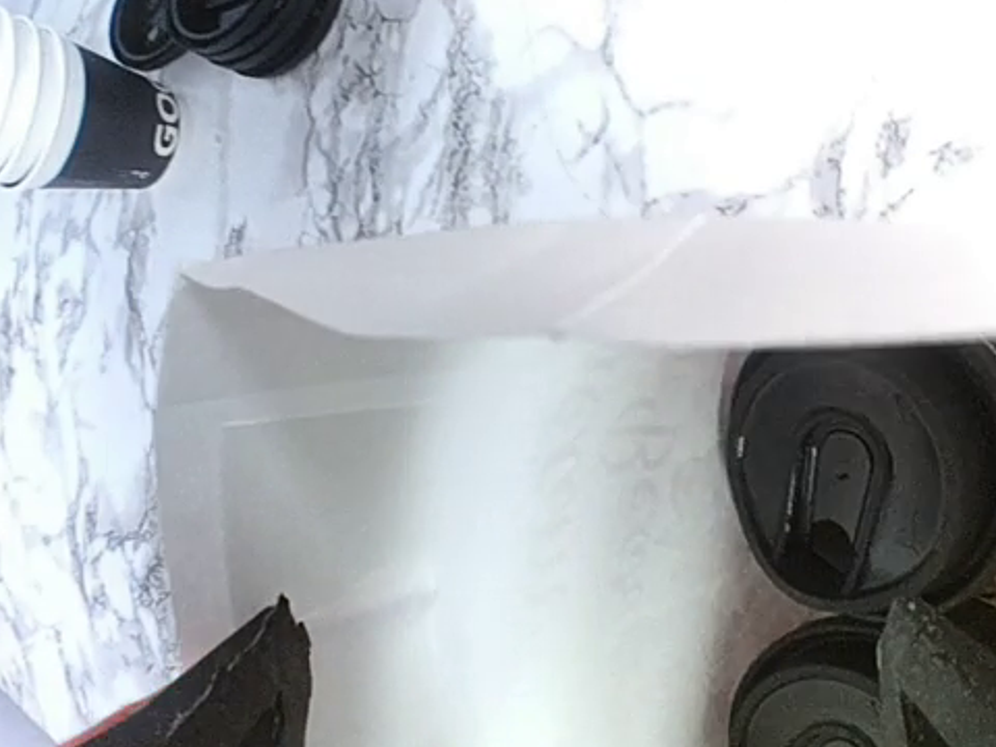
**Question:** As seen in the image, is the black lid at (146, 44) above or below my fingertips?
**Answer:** above

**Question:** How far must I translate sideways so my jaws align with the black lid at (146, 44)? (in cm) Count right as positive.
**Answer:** -28.2

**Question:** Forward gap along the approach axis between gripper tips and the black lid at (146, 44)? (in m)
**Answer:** 0.336

